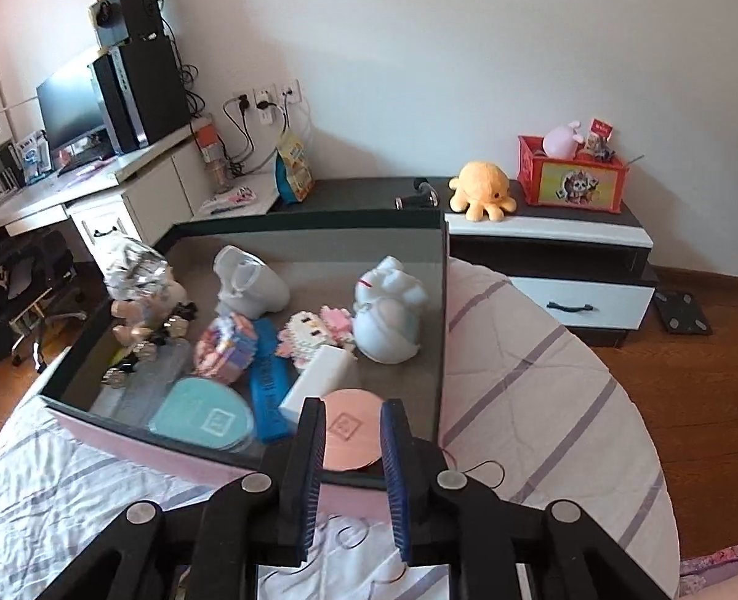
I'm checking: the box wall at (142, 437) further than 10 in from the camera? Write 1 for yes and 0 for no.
0
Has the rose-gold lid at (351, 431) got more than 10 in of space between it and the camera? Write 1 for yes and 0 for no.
0
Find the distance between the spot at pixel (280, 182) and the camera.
45.6 in
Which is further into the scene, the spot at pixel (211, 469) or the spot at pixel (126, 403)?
the spot at pixel (126, 403)
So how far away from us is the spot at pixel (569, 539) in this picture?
2.2 in
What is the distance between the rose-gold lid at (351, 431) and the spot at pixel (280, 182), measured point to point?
44.2 in
